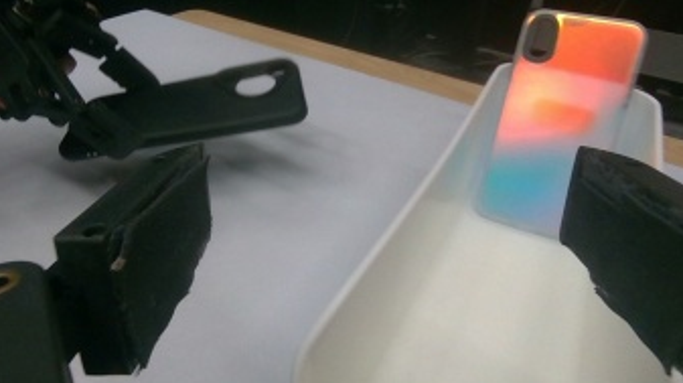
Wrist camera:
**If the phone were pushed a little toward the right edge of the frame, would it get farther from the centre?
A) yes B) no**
A

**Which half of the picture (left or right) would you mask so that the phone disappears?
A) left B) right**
B

